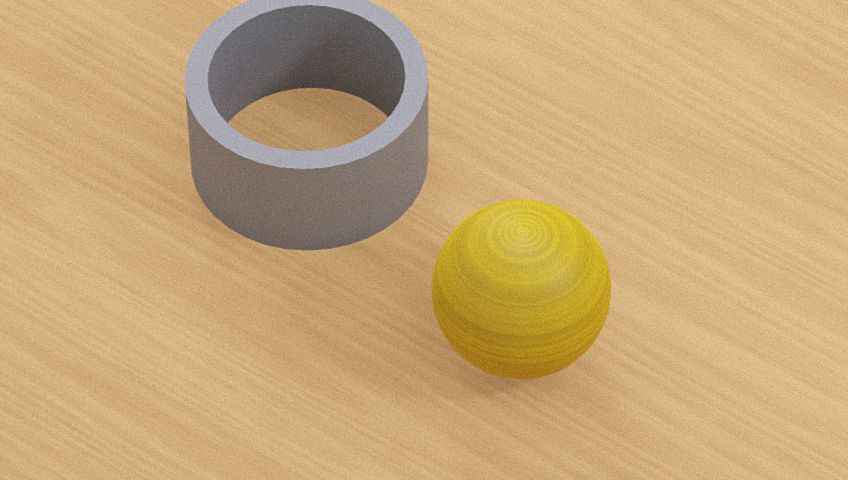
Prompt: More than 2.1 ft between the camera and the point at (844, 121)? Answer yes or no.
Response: yes

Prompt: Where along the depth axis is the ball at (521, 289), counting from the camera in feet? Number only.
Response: 4.3

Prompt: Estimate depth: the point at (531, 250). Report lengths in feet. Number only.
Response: 4.4

